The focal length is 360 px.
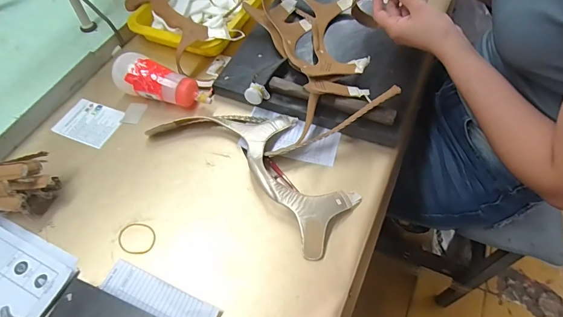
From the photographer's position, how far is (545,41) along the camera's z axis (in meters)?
0.393

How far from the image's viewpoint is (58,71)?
1.945ft

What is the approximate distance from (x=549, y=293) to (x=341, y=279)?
999 mm

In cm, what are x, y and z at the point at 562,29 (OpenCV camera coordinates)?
(29.0, -13.3, 37.0)

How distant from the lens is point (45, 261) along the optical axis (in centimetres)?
44.2

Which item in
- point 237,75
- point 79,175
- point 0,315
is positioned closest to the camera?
point 0,315

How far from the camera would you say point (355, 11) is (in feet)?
1.775

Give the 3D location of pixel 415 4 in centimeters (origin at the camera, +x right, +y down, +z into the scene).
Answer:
(17.1, -19.7, 45.9)

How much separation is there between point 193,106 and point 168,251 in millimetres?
238

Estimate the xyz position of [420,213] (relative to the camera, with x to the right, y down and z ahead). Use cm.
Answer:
(24.2, 9.6, 62.6)

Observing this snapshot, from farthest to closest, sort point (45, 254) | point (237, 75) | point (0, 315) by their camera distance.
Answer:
1. point (237, 75)
2. point (45, 254)
3. point (0, 315)

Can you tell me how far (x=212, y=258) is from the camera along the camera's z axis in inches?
17.26

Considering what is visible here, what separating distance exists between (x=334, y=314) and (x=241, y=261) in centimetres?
12.4

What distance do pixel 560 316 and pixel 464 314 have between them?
26.9cm

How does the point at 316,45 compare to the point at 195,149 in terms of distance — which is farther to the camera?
the point at 316,45

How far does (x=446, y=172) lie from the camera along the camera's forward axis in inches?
23.16

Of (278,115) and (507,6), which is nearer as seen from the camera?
(507,6)

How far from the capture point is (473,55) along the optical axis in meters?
0.436

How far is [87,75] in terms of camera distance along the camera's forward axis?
0.621 metres

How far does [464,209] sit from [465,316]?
635mm

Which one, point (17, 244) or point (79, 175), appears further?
point (79, 175)

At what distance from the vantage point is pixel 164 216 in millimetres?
473

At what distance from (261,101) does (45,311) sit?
0.380m
